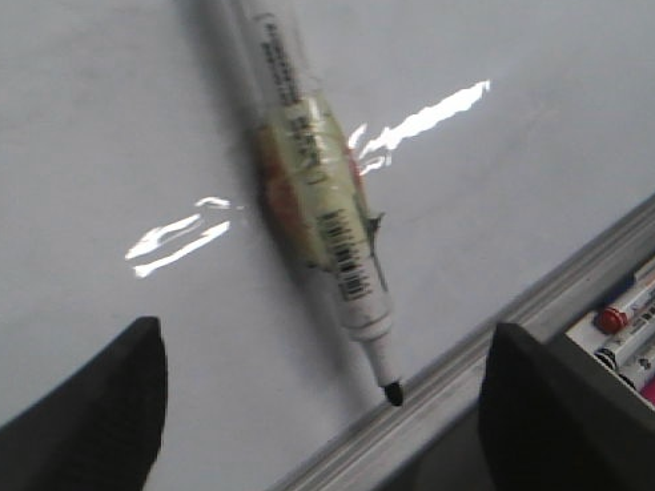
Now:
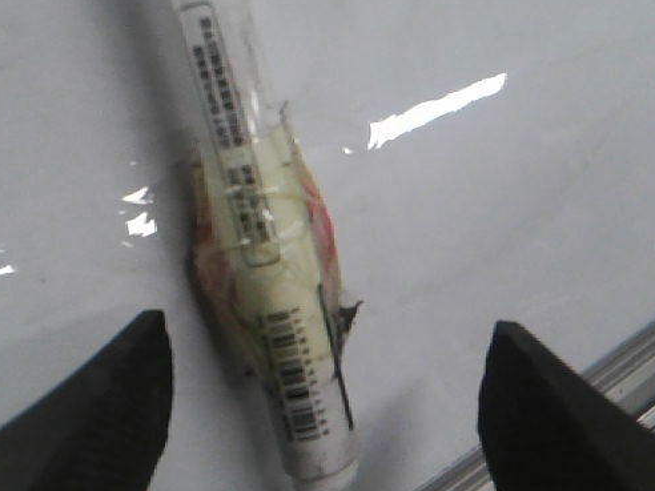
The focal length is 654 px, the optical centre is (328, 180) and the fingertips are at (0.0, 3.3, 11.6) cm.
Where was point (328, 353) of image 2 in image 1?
[365, 239]
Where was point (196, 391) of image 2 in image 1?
[272, 288]
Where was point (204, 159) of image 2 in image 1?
[271, 117]
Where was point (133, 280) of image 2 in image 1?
[224, 212]
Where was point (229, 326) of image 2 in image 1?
[295, 233]
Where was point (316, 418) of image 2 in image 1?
[361, 282]
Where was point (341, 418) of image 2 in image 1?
[379, 283]
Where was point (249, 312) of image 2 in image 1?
[309, 216]
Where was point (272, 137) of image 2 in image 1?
[316, 97]
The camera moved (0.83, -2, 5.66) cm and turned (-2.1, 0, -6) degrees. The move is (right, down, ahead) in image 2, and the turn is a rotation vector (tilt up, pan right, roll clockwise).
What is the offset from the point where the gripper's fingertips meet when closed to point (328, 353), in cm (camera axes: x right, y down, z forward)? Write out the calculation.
Match in image 1: (365, 239)
Lens distortion: small
With the camera's turn undone = (365, 239) rotated by (2.1, 0, 6) degrees = (360, 218)
Shift in y = 218 - 353 = -135 px
Pixels from centre = 218 - 180 = 38 px
Depth = (focal length · move down - pixels from centre · move ahead) / shift = (654 · (-2) - 38 · 5.66) / (-135) = (-1308 - 215.08) / (-135) = -1523.08 / (-135) = 11.3 cm
Right of the camera = (x - centre x) · depth / focal length = (328 - 328) · 11.3 / 654 = 0.0 cm
Down from the camera = (y - centre y) · depth / focal length = (353 - 180) · 11.3 / 654 = 3.0 cm
Offset = (right, down, depth) - fingertips = (0.0, 3.0, 11.3) - (0.0, 3.3, 11.6) = (0.0, -0.3, -0.3) cm
If I closed now, would that point be between the fingertips? yes
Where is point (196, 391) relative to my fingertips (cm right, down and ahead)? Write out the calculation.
Match in image 1: (272, 288)
Lens distortion: small
With the camera's turn undone = (272, 288) rotated by (2.1, 0, 6) degrees = (263, 257)
Shift in y = 257 - 391 = -134 px
Pixels from centre = 257 - 180 = 77 px
Depth = (focal length · move down - pixels from centre · move ahead) / shift = (654 · (-2) - 77 · 5.66) / (-134) = (-1308 - 435.82) / (-134) = -1743.82 / (-134) = 13.0 cm
Right of the camera = (x - centre x) · depth / focal length = (196 - 328) · 13.0 / 654 = -2.6 cm
Down from the camera = (y - centre y) · depth / focal length = (391 - 180) · 13.0 / 654 = 4.2 cm
Offset = (right, down, depth) - fingertips = (-2.6, 4.2, 13.0) - (0.0, 3.3, 11.6) = (-2.6, 0.9, 1.4) cm
If I closed now, would that point be between the fingertips? maybe
